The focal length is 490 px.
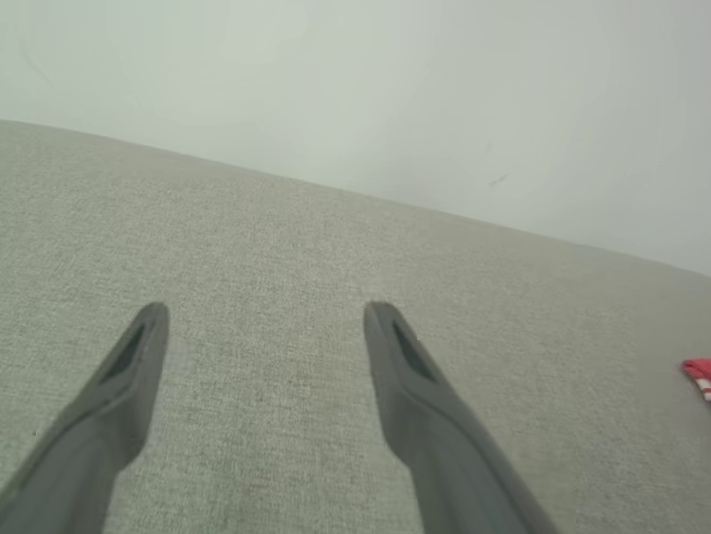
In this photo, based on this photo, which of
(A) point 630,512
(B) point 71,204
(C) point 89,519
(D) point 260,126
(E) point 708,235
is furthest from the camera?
(E) point 708,235

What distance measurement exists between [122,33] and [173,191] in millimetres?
300

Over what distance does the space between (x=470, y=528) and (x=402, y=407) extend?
0.076 feet

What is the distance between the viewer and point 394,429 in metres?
0.088

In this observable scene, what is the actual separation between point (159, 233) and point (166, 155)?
0.485ft

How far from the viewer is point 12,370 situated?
0.176m

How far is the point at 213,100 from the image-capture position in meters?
0.568

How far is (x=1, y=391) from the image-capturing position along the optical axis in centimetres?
16.7

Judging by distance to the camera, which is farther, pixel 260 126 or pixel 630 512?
pixel 260 126

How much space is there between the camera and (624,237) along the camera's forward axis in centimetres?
72.7

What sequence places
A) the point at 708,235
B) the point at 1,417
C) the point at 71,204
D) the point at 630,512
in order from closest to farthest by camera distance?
the point at 1,417
the point at 630,512
the point at 71,204
the point at 708,235

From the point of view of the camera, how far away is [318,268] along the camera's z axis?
0.989 ft

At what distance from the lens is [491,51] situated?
1.926 ft

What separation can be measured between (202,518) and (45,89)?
1.884ft

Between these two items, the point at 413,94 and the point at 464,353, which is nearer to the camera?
the point at 464,353

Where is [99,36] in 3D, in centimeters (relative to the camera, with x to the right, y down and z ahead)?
(-28.5, -26.3, 51.3)

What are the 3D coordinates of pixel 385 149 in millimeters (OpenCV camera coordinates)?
(35, -145, 628)

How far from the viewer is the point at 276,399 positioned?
0.208 m

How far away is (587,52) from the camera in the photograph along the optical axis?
1.972ft

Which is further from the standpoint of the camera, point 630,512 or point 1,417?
point 630,512

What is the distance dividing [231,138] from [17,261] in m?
0.398

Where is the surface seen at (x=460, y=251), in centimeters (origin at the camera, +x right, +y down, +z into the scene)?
(7.8, -1.1, 39.2)

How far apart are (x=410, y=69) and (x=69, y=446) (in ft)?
1.928
